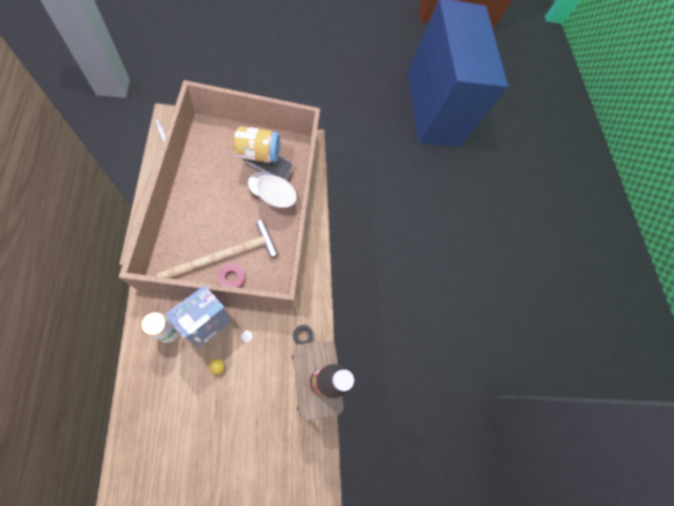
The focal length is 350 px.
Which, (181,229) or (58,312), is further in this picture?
(58,312)

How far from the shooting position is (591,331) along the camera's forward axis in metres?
2.008

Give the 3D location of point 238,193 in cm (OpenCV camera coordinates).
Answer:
(-29.6, -17.9, 106.0)

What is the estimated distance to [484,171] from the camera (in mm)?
2278

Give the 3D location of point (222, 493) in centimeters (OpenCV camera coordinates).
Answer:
(-25.9, 54.5, 79.9)

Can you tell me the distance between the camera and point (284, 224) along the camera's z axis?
1.053 metres

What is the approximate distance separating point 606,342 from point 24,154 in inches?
106.13

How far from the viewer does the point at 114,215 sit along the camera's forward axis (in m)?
1.478

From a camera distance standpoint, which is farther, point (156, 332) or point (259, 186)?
point (259, 186)

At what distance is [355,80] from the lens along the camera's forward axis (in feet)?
7.700

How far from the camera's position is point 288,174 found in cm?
107.0

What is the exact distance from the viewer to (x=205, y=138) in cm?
110.5

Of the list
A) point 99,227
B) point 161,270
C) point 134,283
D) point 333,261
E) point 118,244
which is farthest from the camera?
point 333,261

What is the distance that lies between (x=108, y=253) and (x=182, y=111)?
0.759m

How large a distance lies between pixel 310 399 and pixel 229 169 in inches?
27.98

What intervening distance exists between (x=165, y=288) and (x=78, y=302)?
0.587 metres

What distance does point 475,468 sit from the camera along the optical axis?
64.63 inches
